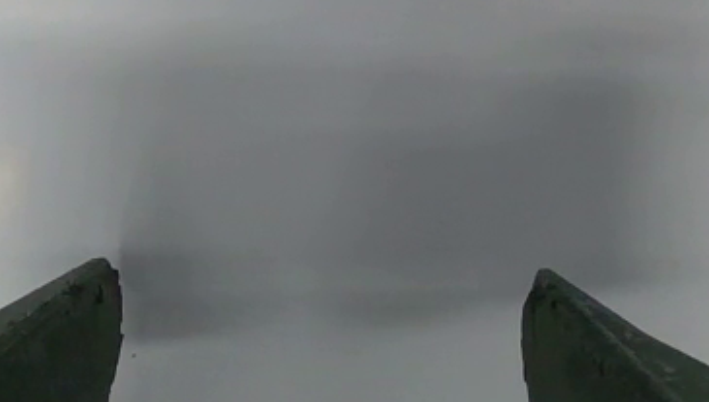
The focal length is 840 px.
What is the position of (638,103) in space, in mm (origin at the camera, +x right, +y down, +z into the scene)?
(54, -19, 160)

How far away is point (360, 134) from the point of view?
0.15m

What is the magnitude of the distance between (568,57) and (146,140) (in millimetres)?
79

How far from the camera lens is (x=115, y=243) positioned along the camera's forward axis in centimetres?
15.8

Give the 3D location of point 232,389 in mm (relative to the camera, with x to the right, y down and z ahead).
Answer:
(-25, 39, 175)

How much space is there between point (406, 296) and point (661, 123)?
0.198ft

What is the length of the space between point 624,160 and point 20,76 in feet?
0.37

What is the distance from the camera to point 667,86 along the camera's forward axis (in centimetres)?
15.9

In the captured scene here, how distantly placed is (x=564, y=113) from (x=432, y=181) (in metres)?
0.03

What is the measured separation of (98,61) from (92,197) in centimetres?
2.6

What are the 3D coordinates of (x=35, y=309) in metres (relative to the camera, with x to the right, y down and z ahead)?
(-0.044, 0.015, 0.116)

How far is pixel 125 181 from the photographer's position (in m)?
0.15

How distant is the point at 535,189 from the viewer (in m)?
0.17

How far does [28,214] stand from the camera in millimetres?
153

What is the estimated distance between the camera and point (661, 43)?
15.6 cm

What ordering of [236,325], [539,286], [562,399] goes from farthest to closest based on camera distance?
[236,325] > [539,286] > [562,399]

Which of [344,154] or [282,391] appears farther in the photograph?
[282,391]

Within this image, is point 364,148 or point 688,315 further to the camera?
point 688,315

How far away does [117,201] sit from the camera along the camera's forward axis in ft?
0.51

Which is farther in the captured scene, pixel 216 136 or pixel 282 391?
pixel 282 391

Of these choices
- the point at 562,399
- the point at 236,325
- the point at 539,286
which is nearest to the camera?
the point at 562,399

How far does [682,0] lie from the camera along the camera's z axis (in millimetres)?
153

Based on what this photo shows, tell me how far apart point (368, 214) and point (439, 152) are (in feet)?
0.06
